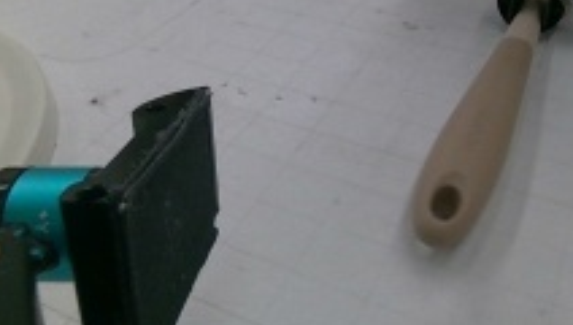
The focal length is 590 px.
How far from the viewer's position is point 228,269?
0.592 ft

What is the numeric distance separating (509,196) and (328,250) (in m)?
0.064

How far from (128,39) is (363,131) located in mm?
130

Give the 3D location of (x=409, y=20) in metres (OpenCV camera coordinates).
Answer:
(0.061, -0.070, 0.281)

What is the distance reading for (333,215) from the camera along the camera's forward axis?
0.193m

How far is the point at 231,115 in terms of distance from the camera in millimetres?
235

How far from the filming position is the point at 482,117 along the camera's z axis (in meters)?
0.195

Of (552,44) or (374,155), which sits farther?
(552,44)

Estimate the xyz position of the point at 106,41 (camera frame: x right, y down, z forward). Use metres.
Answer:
(-0.084, -0.057, 0.284)

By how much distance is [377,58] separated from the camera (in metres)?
0.259

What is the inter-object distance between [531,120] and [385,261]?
0.296ft

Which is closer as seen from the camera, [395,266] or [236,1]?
[395,266]

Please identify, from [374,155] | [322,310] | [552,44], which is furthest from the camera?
[552,44]

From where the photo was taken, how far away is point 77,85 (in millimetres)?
258

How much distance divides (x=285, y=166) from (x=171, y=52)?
9.5 centimetres

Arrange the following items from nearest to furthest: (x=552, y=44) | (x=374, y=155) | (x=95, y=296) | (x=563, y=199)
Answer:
1. (x=95, y=296)
2. (x=563, y=199)
3. (x=374, y=155)
4. (x=552, y=44)

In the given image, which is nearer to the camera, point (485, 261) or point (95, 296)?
point (95, 296)

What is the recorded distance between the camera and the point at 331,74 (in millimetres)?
251

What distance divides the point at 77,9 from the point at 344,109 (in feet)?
0.537

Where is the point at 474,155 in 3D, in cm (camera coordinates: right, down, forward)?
(6.0, -0.2, 18.2)

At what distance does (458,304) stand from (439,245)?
1.8 centimetres

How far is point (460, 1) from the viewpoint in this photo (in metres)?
0.293

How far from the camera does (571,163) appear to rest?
20.0cm
